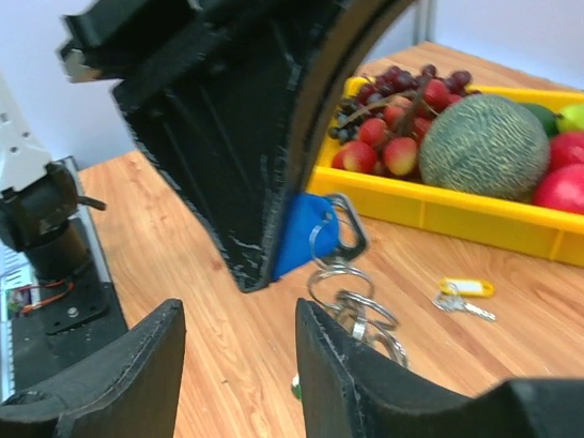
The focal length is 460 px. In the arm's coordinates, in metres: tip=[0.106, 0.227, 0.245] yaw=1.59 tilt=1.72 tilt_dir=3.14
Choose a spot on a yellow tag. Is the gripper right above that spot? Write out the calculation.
Yellow tag: at (460, 290)
Spot straight below the gripper: below the picture
Offset right in the picture: about 0.175 m
Offset up in the picture: about 0.202 m
Picture right, in the arm's axes = (cos(yaw), sin(yaw)) = (cos(1.59), sin(1.59)) = (-0.019, 1.000)
Picture up, in the arm's axes = (-sin(yaw), cos(yaw)) = (-1.000, -0.019)
Move = offset right * picture right + offset up * picture up = 0.175 * (-0.019, 1.000) + 0.202 * (-1.000, -0.019) = (-0.205, 0.171) m
New position = tip + move = (0.106, 0.227) + (-0.205, 0.171) = (-0.099, 0.398) m
Distance to move = sqrt((-0.205)^2 + 0.171^2) = 0.267 m
Lined up (within 0.02 m)? 0.267 >= 0.02, so no
